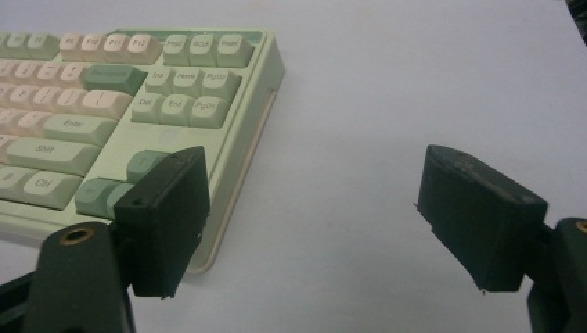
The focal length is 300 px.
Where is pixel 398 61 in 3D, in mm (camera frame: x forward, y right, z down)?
(209, 73, -73)

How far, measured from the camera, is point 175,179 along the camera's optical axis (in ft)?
0.26

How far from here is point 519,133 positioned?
163 mm

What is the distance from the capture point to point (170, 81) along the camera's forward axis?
0.17 meters

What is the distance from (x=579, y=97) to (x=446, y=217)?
0.16 metres

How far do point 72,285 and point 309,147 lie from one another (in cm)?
13.8

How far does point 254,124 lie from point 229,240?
68 millimetres

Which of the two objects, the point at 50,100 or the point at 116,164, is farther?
the point at 50,100

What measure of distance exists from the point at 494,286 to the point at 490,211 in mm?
19

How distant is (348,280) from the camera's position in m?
0.13

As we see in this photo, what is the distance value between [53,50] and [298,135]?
0.19 metres

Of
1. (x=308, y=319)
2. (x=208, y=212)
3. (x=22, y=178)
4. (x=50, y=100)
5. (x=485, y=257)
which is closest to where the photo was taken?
(x=485, y=257)

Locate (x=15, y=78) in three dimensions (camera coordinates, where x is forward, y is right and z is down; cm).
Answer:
(20.0, -18.5, -5.9)

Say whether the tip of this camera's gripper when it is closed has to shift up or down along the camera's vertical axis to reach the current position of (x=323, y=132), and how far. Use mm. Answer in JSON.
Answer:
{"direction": "up", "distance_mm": 27}

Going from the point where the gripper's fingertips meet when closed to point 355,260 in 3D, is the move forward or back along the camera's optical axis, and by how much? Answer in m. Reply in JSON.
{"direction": "forward", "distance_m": 0.025}

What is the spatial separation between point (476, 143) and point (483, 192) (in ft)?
0.35

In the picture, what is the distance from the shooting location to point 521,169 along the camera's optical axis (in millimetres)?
151

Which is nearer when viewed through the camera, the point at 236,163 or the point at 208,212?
the point at 208,212

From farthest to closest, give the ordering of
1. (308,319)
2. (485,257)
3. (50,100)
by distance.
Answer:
(50,100)
(308,319)
(485,257)

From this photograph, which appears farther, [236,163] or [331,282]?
[236,163]

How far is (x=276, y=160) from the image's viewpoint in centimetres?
17.5

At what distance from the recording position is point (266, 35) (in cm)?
19.3

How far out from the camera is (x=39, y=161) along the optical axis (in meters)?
0.16

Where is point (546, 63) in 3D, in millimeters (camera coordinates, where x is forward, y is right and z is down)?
(190, 161, -65)

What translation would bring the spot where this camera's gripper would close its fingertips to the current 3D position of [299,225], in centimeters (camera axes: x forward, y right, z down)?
(3.8, -0.5, 2.3)

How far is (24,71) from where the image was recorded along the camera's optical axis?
0.20 m

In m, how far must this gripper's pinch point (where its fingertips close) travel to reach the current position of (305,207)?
0.05
